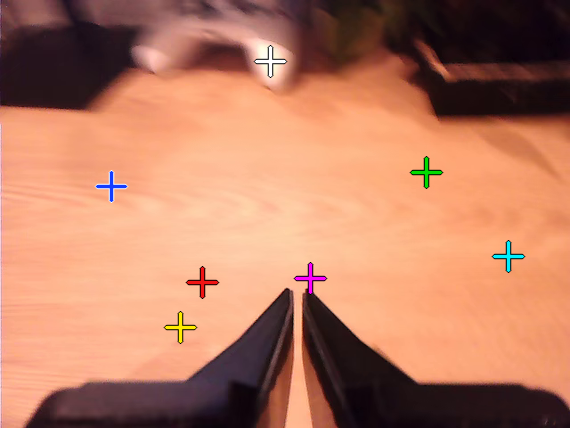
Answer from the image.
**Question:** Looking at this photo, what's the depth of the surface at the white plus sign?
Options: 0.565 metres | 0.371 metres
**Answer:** 0.371 metres

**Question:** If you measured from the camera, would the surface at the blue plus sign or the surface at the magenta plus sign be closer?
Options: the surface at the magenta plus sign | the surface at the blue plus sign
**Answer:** the surface at the magenta plus sign

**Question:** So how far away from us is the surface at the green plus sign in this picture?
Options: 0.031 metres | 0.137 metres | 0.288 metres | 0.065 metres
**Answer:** 0.288 metres

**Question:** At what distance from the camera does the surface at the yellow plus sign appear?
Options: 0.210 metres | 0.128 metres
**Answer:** 0.210 metres

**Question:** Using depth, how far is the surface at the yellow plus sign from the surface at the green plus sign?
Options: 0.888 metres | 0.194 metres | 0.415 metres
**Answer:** 0.194 metres

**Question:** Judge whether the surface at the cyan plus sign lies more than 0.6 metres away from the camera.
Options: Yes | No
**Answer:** No

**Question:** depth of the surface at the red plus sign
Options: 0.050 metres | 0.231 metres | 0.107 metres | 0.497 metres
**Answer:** 0.231 metres

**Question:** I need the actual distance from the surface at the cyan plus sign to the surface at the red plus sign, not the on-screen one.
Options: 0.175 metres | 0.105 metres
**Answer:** 0.175 metres

